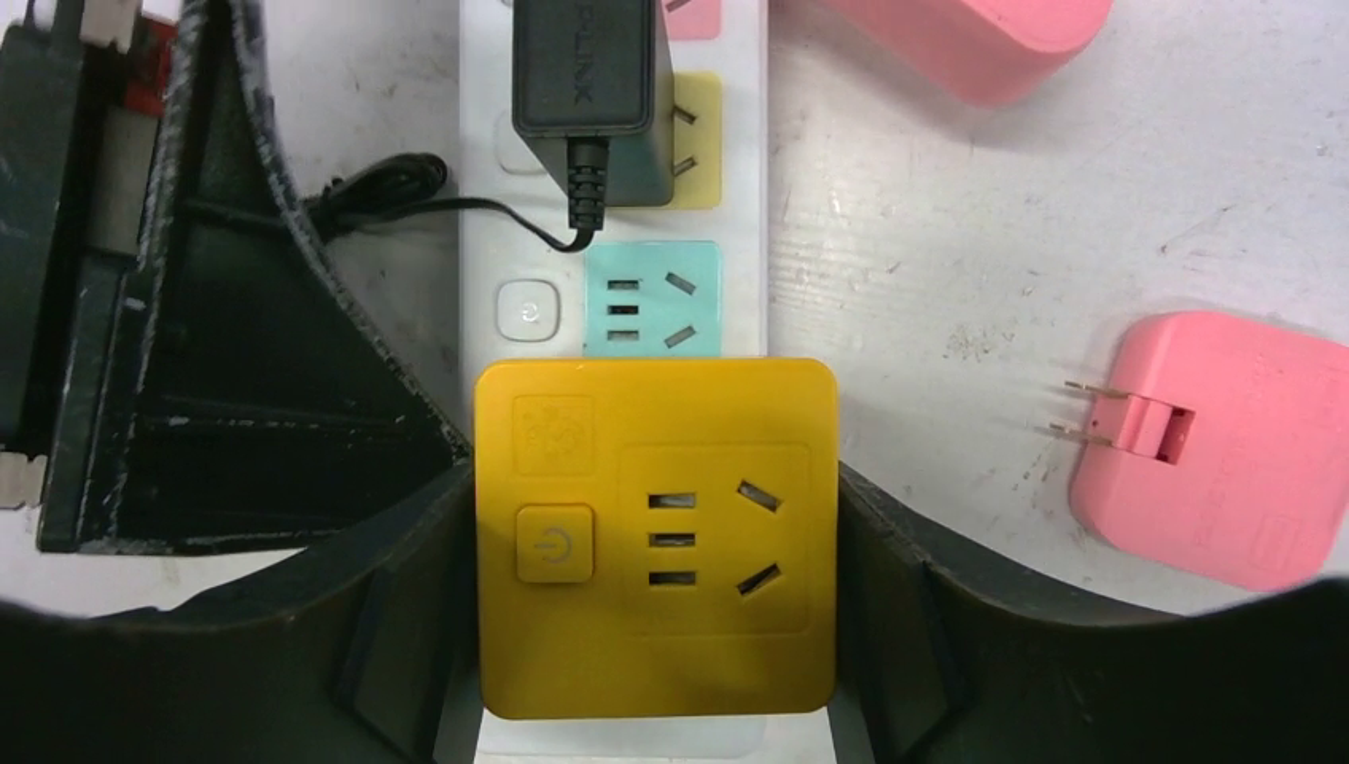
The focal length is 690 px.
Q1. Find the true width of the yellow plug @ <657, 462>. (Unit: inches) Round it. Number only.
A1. 2

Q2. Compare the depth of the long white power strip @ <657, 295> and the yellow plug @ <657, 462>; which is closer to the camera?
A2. yellow plug

